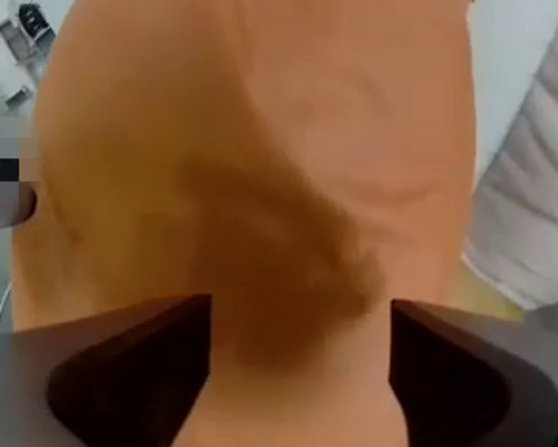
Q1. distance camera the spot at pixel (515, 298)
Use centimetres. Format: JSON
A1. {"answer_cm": 23.0}

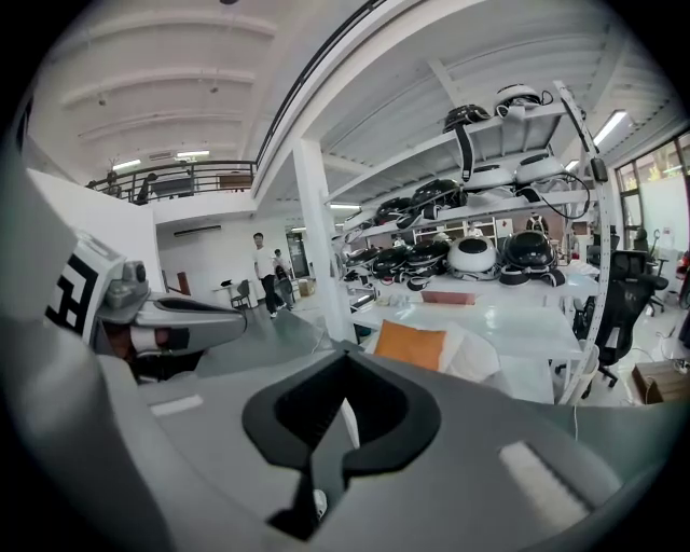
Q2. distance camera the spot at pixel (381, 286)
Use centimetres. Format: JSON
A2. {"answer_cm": 122.9}

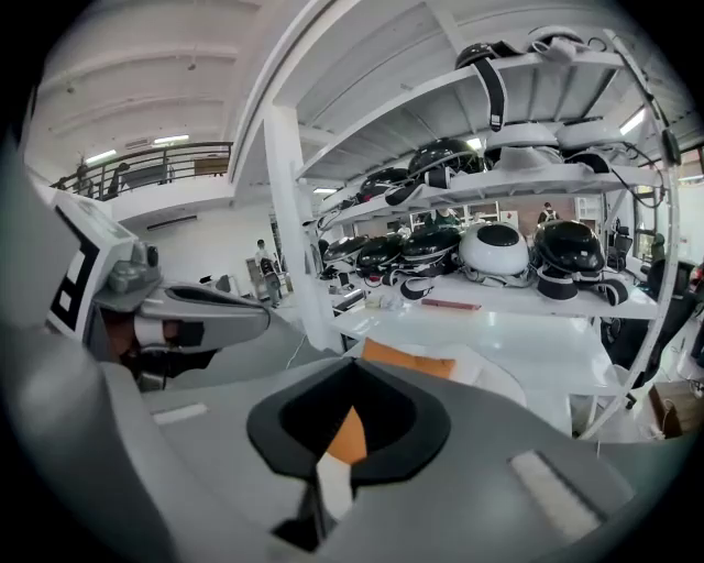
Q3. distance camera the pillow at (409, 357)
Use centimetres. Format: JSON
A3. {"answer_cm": 59.7}

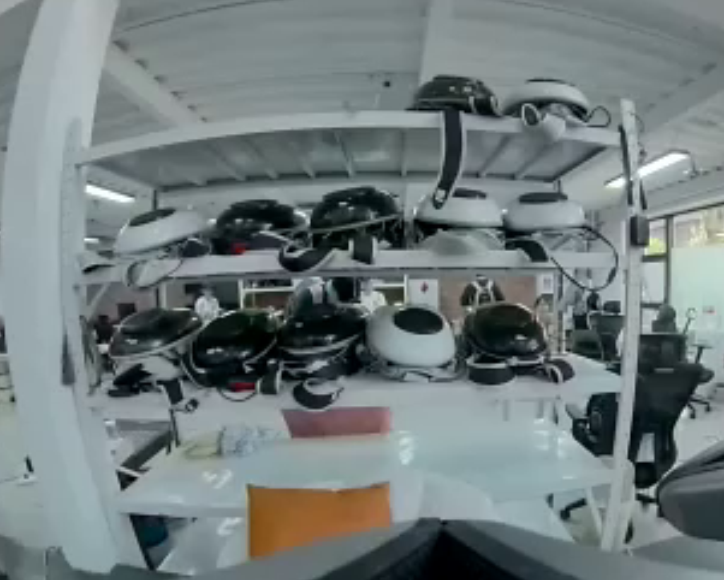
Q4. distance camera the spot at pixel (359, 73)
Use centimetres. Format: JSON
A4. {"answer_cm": 246.1}

